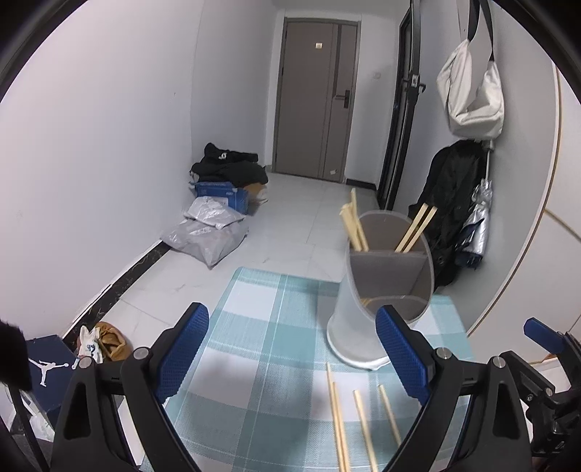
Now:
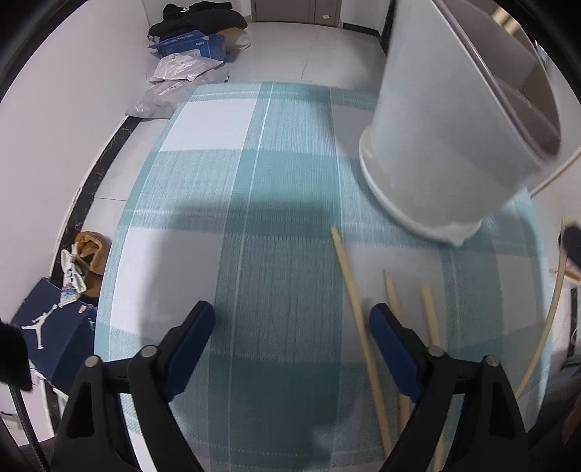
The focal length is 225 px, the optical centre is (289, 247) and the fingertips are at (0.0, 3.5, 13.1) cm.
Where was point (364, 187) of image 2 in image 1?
[328, 345]
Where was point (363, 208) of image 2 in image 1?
[326, 355]
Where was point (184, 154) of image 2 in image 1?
[237, 317]
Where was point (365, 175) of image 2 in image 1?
[328, 339]
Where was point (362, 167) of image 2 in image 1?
[327, 335]
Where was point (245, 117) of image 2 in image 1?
[270, 300]
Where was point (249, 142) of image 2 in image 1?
[272, 317]
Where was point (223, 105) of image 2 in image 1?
[258, 288]
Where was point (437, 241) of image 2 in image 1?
[366, 368]
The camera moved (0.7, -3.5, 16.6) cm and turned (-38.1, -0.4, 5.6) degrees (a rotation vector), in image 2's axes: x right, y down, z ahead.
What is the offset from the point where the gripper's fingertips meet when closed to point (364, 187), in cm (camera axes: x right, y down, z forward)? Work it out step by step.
In image 1: (328, 345)
Lens distortion: small
Without the rotation = (328, 345) rotated by (38.1, 0.4, -5.6) degrees = (329, 185)
Shift in x = 329 - 364 = -35 px
Pixels from centre = 329 - 289 = 40 px
Depth = (focal length * move right - pixels from centre * move ahead) / shift = (225 * 0.7 - 40 * 16.6) / (-35) = (157.5 - 664) / (-35) = -506.5 / (-35) = 14.5 cm
Right of the camera: about 5.2 cm
Down from the camera: about -4.2 cm
Offset = (right, down, depth) - fingertips = (5.2, -4.2, 14.5) - (0.0, 3.5, 13.1) = (5.2, -7.7, 1.4) cm
Between the fingers? no
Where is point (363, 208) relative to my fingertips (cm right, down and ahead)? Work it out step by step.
In image 1: (326, 355)
Lens distortion: too large to triangulate
Depth: about 14.3 cm
Right of the camera: about 4.9 cm
Down from the camera: about -2.7 cm
Offset = (right, down, depth) - fingertips = (4.9, -2.7, 14.3) - (0.0, 3.5, 13.1) = (4.9, -6.2, 1.2) cm
Between the fingers? no
